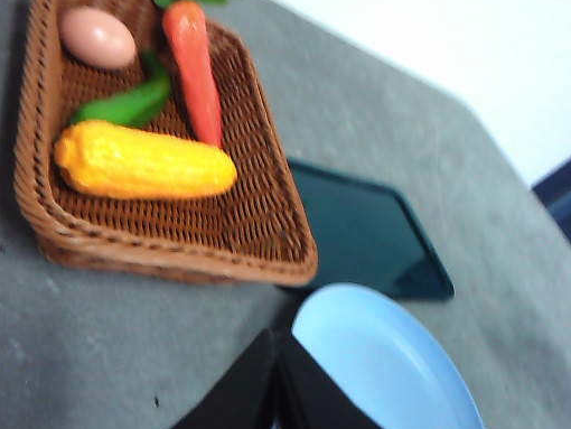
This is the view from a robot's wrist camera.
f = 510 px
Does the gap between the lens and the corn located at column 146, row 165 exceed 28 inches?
no
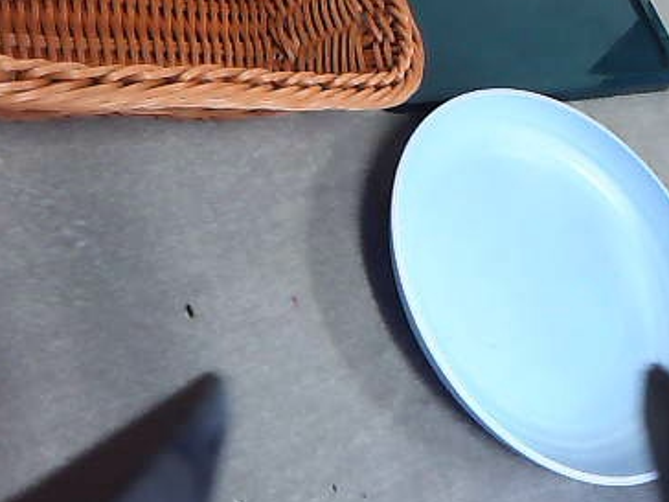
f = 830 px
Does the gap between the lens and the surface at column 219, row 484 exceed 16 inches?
no
